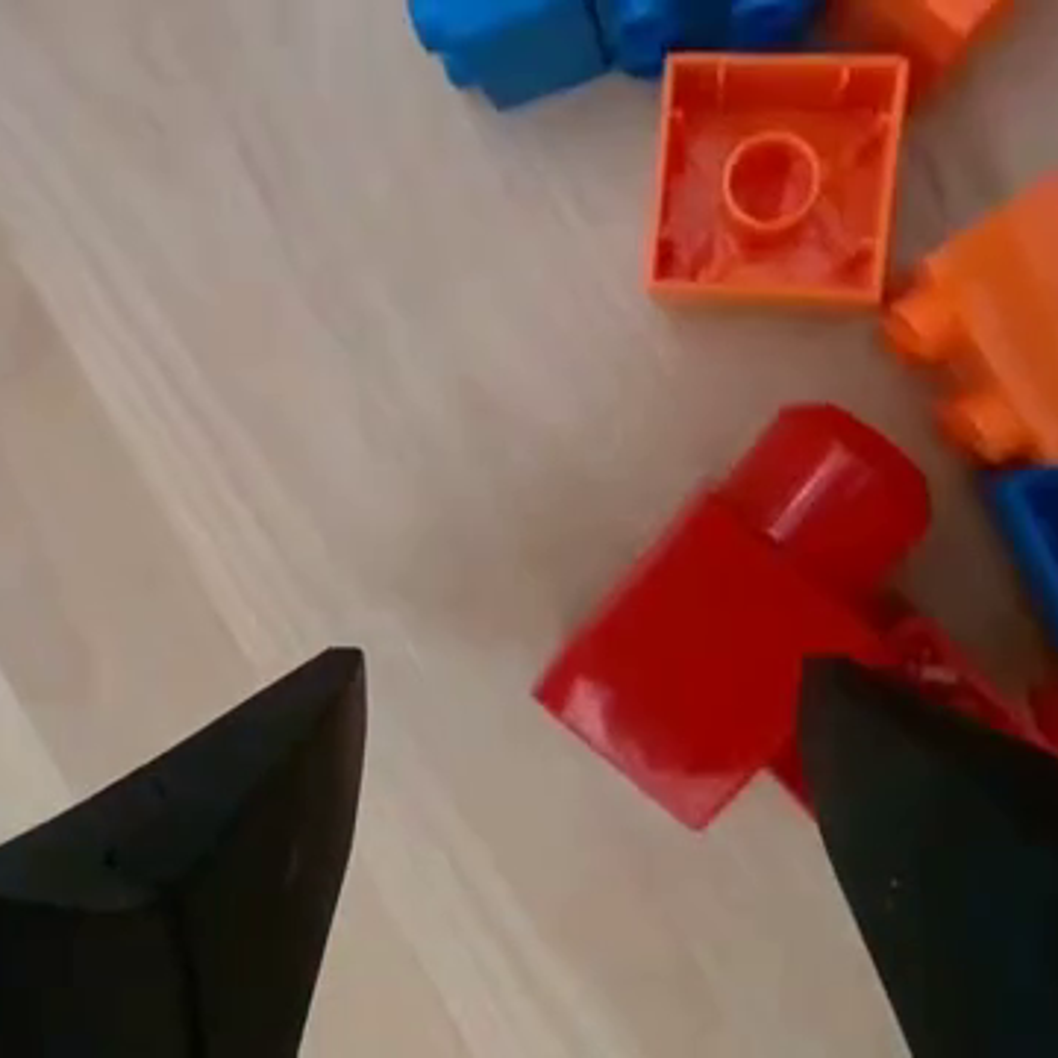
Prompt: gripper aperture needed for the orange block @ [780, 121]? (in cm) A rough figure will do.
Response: 3 centimeters

